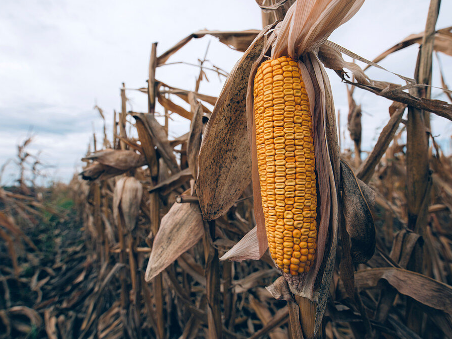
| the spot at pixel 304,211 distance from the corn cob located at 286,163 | 4.0 cm |
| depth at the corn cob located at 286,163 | 19.9 cm |
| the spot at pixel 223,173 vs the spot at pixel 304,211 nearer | the spot at pixel 304,211 |
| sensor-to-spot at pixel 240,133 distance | 26.8 cm |
